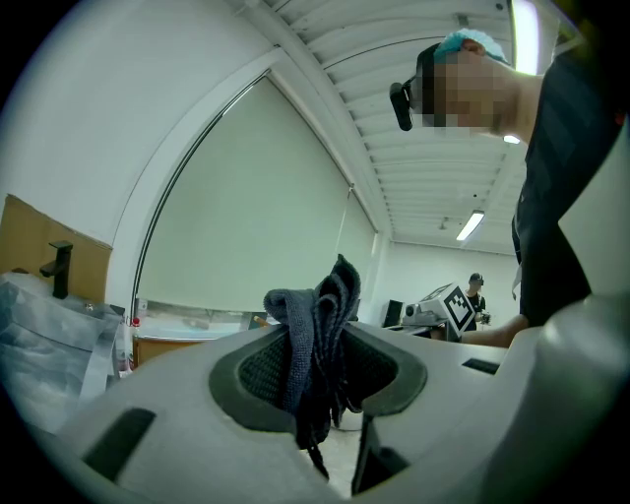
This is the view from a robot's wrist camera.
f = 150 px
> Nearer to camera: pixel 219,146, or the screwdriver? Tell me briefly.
I can't see the screwdriver here.
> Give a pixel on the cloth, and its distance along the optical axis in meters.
315,326, 0.1m
